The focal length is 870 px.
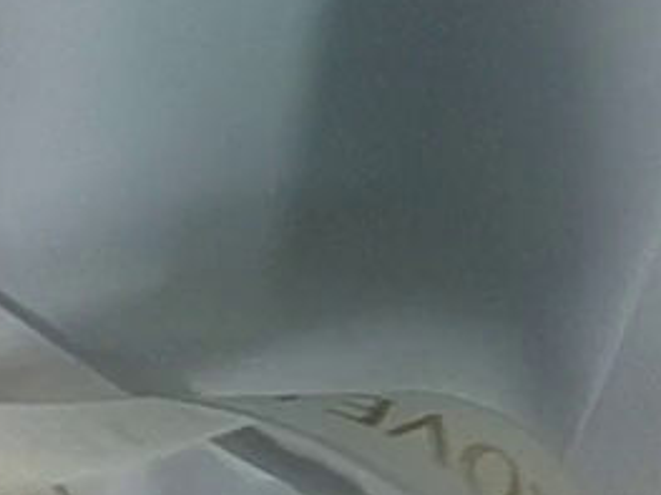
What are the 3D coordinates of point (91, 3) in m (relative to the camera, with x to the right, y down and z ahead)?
(-0.039, -0.039, 0.134)

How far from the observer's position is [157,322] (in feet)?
0.473

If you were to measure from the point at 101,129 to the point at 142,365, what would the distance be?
41mm

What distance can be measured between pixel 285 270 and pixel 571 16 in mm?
62

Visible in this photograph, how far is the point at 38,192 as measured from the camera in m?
0.139

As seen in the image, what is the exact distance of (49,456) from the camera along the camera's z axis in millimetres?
147

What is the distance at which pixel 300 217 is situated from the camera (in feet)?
0.462

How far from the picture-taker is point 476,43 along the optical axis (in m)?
0.133

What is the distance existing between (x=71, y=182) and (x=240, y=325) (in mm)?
37

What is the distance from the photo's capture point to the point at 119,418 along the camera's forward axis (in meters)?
0.144

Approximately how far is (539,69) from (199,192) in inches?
2.28

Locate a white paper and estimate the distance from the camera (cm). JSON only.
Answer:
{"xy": [267, 119], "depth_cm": 13.6}

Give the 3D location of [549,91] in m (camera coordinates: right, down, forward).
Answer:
(0.035, -0.025, 0.135)

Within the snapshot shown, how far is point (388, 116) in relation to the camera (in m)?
0.136

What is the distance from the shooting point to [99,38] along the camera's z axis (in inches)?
5.29
